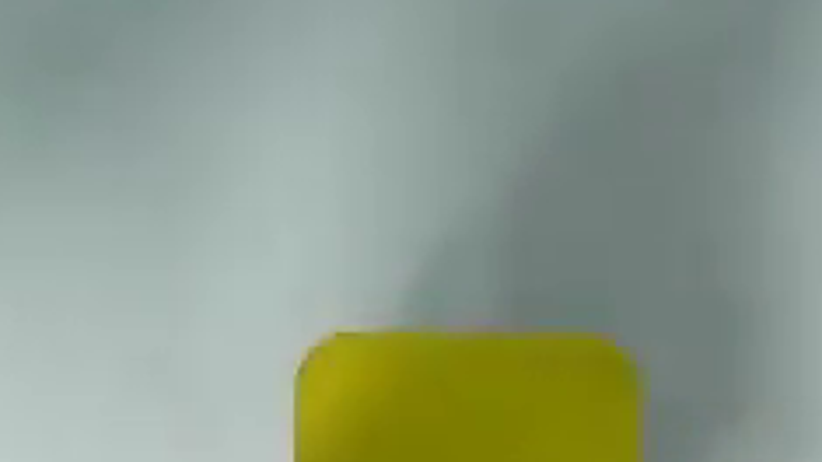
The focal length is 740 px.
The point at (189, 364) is 0 mm above the table.
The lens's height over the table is 163 mm.
